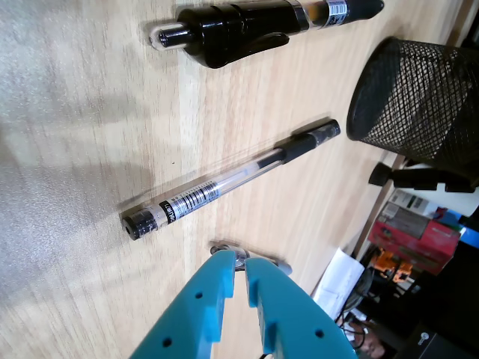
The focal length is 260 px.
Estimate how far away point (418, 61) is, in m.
0.25
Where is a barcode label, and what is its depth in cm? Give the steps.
Pixel: (193, 198)
Edge pixels: (186, 190), (195, 209)
Size in pixels = sqrt((195 - 186)**2 + (209 - 190)**2) = 21 px
True size ~ 1.2 cm
Distance from the camera = focal length * true size / size in pixels = 260 * 1.2 / 21 = 14.9 cm
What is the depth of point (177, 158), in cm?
14.9
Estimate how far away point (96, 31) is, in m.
0.10
